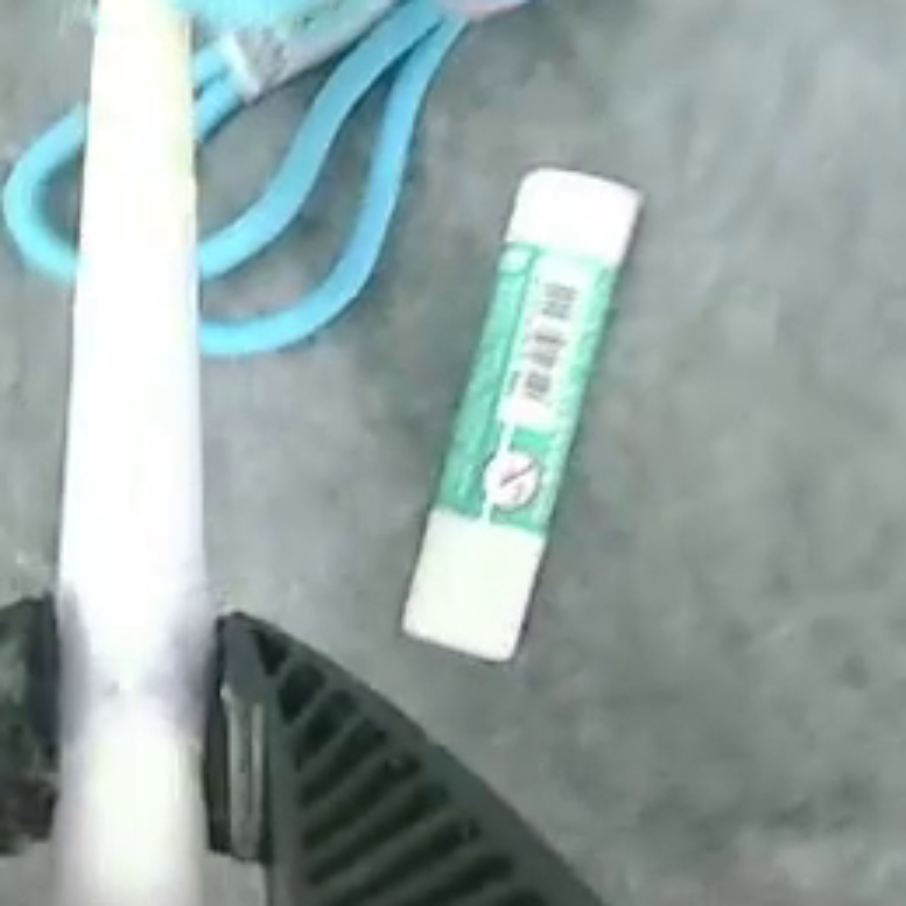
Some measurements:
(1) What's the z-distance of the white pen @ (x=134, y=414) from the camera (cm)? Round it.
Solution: 15
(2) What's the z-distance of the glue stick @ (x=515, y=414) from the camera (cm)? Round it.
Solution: 27
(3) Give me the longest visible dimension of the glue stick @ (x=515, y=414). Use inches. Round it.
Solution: 3
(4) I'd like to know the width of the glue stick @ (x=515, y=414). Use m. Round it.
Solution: 0.02
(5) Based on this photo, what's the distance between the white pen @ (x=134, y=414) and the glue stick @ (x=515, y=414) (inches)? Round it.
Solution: 5
